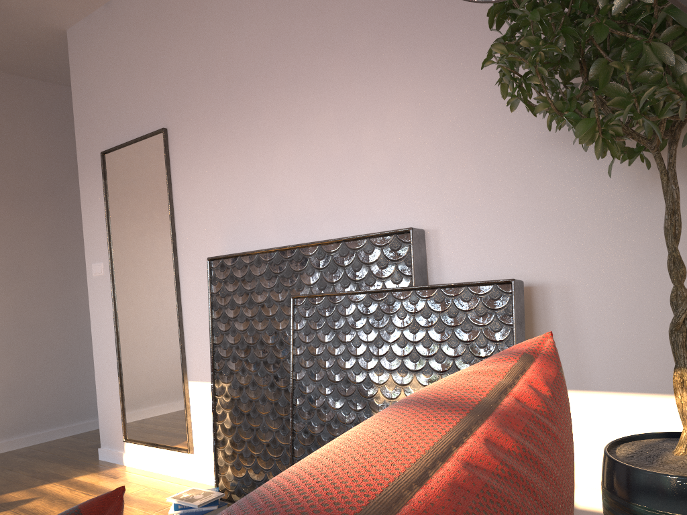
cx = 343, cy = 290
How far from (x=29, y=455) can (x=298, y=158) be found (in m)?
3.14

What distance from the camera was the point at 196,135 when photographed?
10.5ft

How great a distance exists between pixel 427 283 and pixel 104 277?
7.95 ft

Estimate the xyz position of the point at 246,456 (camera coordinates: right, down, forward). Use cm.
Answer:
(-47, 81, 289)

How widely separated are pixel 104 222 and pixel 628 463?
337 cm

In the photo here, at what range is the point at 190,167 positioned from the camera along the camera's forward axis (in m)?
3.27

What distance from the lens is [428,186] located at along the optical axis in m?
2.35

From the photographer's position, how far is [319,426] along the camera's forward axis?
97.0 inches

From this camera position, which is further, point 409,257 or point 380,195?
point 380,195

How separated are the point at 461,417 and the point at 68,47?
14.6ft

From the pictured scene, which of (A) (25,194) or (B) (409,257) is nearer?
(B) (409,257)

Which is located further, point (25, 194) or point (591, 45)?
point (25, 194)

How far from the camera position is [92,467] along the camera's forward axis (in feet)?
12.6

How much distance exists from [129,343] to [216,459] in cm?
110

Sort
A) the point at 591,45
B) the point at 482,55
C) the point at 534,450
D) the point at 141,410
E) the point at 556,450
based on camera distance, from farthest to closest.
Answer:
1. the point at 141,410
2. the point at 482,55
3. the point at 591,45
4. the point at 556,450
5. the point at 534,450

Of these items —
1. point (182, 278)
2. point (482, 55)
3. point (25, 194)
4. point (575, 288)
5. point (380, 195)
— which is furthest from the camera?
point (25, 194)

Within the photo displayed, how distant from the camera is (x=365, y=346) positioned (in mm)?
2345

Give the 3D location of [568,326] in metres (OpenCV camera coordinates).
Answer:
(0.77, 0.12, 2.04)

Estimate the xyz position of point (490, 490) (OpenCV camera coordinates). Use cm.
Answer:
(7, 10, 29)

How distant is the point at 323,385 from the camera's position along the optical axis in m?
2.47

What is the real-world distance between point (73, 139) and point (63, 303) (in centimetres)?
139

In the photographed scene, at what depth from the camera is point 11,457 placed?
14.0 feet

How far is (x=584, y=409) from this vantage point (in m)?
2.02
